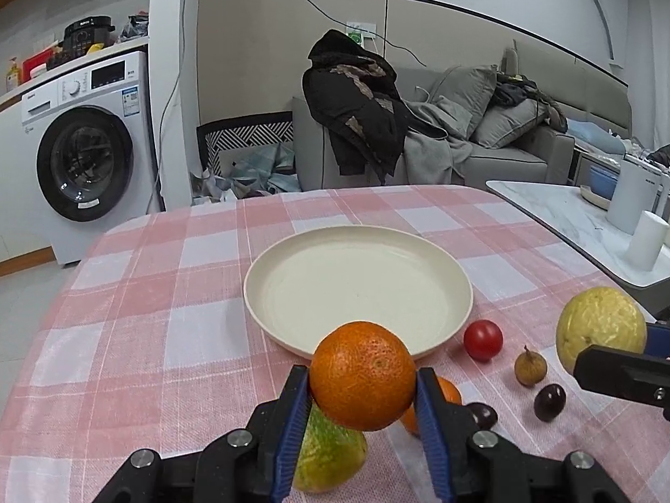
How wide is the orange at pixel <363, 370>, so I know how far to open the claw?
around 1.5 in

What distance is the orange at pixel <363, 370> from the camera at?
around 4.3 in

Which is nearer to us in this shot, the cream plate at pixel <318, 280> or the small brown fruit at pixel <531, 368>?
the small brown fruit

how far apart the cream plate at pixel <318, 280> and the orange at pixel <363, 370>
around 10.2 in

